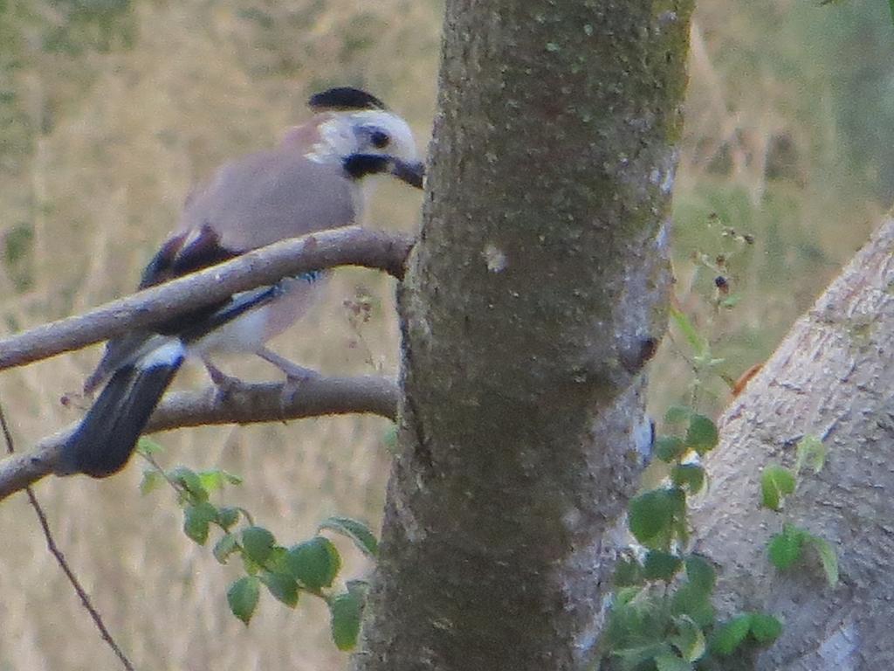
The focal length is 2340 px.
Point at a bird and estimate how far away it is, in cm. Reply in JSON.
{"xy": [232, 231], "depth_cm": 127.0}
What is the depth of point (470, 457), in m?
0.737
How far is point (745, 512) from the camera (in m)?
0.852
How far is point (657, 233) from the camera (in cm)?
72.4
